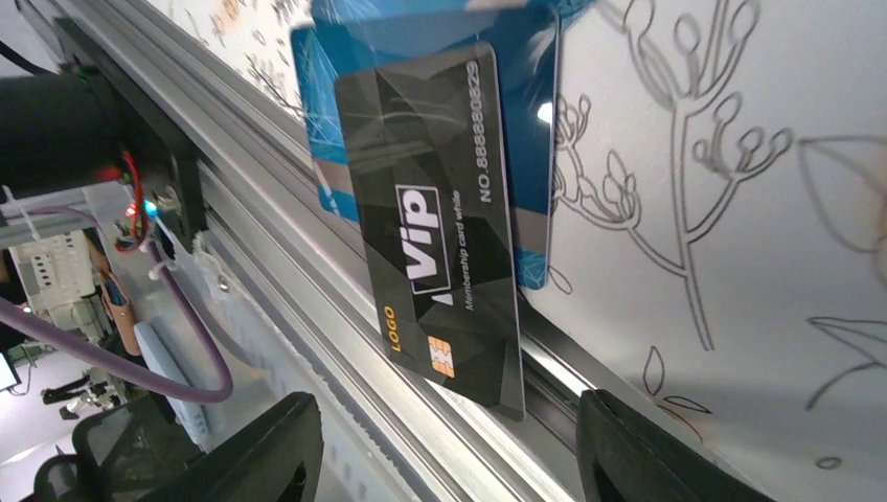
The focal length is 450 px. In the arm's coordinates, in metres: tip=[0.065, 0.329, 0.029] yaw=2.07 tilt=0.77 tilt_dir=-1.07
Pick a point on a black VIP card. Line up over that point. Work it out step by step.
Black VIP card: pixel (439, 224)
Spot straight below the gripper: (509, 373)
Error right in the image ≈ -0.021 m
Error up in the image ≈ 0.033 m
Image right, in the arm's axes = (cos(yaw), sin(yaw)) = (cos(2.07), sin(2.07)) = (-0.479, 0.878)
Image up, in the arm's axes = (-sin(yaw), cos(yaw)) = (-0.878, -0.479)
Move = error right * image right + error up * image up = -0.021 * (-0.479, 0.878) + 0.033 * (-0.878, -0.479) = (-0.019, -0.034) m
Target = tip + move = (0.065, 0.329) + (-0.019, -0.034) = (0.046, 0.295) m
Length of the move = sqrt((-0.019)^2 + (-0.034)^2) = 0.039 m
Lined up before the move (within 0.02 m)? 0.039 >= 0.02, so no
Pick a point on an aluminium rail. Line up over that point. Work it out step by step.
Aluminium rail: pixel (346, 346)
Spot straight below the gripper: (509, 373)
Error right in the image ≈ -0.075 m
Error up in the image ≈ -0.031 m, after correcting for the viewing angle (in raw pixels, the point is above the landing spot)
Image right, in the arm's axes = (cos(yaw), sin(yaw)) = (cos(2.07), sin(2.07)) = (-0.479, 0.878)
Image up, in the arm's axes = (-sin(yaw), cos(yaw)) = (-0.878, -0.479)
Move = error right * image right + error up * image up = -0.075 * (-0.479, 0.878) + (-0.031) * (-0.878, -0.479) = (0.063, -0.051) m
Target = tip + move = (0.065, 0.329) + (0.063, -0.051) = (0.128, 0.278) m
Length of the move = sqrt(0.063^2 + (-0.051)^2) = 0.081 m
Lined up before the move (within 0.02 m)? 0.081 >= 0.02, so no
